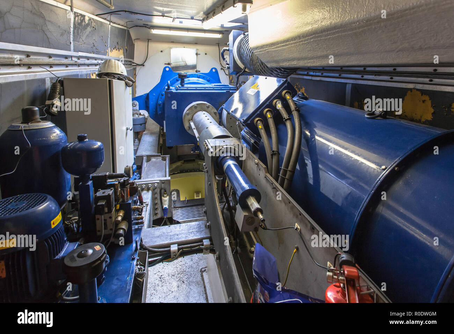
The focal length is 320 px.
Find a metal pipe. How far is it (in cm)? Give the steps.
Location: (228, 161)
Opposite edges: (198, 111), (264, 221)
Apparent size = sqrt((264 - 198)**2 + (221 - 111)**2) = 128 px
Actual size ~ 82.6 cm
Depth = focal length * actual size / apparent size = 320 * 82.6 / 128 = 206.5 cm
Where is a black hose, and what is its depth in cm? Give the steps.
Location: (296, 143)
Opposite edges: (287, 190), (290, 92)
Apparent size = sqrt((290 - 287)**2 + (190 - 92)**2) = 98 px
Actual size ~ 61.5 cm
Depth = focal length * actual size / apparent size = 320 * 61.5 / 98 = 200.8 cm
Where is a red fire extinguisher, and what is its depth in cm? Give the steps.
Location: (347, 288)
Opposite edges: (331, 284), (371, 298)
Apparent size = sqrt((371 - 331)**2 + (298 - 284)**2) = 42 px
Actual size ~ 15.7 cm
Depth = focal length * actual size / apparent size = 320 * 15.7 / 42 = 119.6 cm
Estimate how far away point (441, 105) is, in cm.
185.8
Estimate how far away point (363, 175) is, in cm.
156.1
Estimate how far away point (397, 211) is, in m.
1.397
